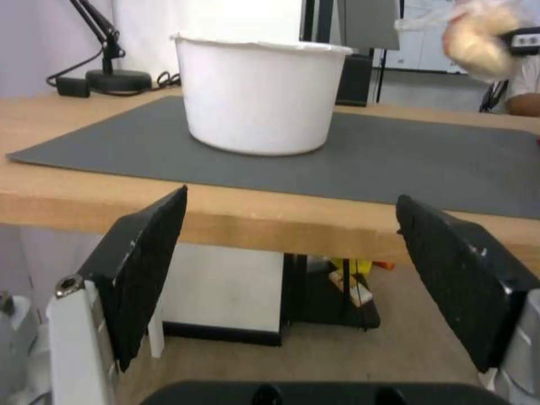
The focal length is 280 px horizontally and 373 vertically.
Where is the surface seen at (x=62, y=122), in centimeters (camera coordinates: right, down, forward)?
(-29.4, -8.5, 38.7)

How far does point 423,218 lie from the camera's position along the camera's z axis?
0.104 metres

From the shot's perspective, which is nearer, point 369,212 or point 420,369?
point 369,212

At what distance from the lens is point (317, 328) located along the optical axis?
4.019 ft

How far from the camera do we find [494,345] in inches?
2.95

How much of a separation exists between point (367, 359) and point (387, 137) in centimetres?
91.0

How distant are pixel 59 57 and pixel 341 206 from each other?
941mm

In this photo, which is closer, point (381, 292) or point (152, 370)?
point (152, 370)

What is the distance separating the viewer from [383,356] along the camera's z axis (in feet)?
3.736

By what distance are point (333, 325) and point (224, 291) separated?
0.523 metres

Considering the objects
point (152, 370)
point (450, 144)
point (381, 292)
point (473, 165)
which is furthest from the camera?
point (381, 292)

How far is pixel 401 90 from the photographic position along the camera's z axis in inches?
115.30

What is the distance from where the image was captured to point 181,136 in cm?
36.9

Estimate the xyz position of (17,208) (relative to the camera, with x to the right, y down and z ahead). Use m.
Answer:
(-0.213, 0.005, 0.231)

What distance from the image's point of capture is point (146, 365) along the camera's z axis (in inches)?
40.95

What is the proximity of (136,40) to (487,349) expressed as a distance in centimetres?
95.7

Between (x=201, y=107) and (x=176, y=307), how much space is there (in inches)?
37.62

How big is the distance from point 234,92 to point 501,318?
0.858 feet

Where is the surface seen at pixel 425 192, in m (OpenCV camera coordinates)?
(0.160, -0.008, 0.275)

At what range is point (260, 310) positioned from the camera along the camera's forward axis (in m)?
1.106

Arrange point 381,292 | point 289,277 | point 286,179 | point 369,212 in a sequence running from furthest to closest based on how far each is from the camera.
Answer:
point 381,292 > point 289,277 > point 286,179 > point 369,212

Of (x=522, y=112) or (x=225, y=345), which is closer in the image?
(x=225, y=345)

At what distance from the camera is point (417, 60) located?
8.782 ft
